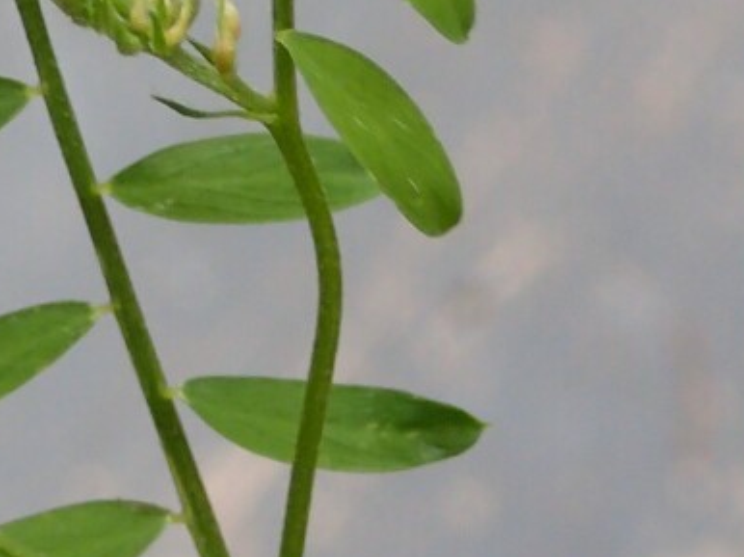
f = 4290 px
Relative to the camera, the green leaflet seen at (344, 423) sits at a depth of 26.8 cm.
